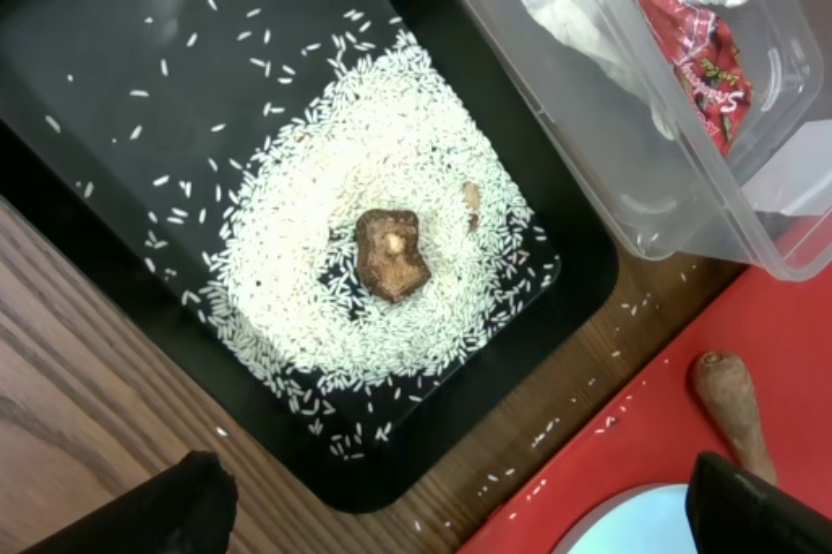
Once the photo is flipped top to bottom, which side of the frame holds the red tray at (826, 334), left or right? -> Right
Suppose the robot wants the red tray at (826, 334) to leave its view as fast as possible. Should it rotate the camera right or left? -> Left
